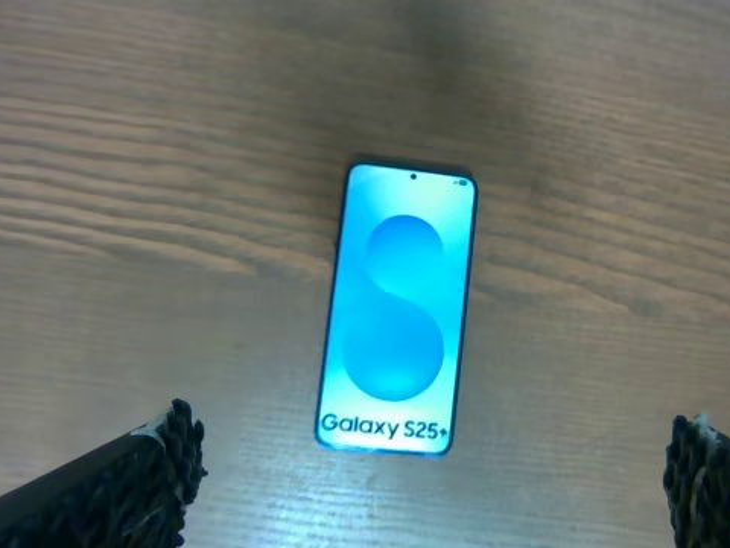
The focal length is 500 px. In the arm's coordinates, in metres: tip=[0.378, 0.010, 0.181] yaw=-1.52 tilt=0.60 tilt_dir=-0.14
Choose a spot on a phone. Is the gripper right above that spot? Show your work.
Phone: at (397, 311)
Going straight down, the gripper lands at: (392, 377)
Gap right in the image: about 0.003 m
Gap up in the image: about 0.036 m
Image right, in the arm's axes = (cos(yaw), sin(yaw)) = (cos(-1.52), sin(-1.52)) = (0.051, -0.999)
Image up, in the arm's axes = (-sin(yaw), cos(yaw)) = (0.999, 0.051)
Move = gap right * image right + gap up * image up = 0.003 * (0.051, -0.999) + 0.036 * (0.999, 0.051) = (0.036, -0.001) m
Goal = tip + move = (0.378, 0.010) + (0.036, -0.001) = (0.414, 0.009) m
Length of the move = sqrt(0.036^2 + (-0.001)^2) = 0.036 m
Lined up (within 0.02 m)? 0.036 >= 0.02, so no
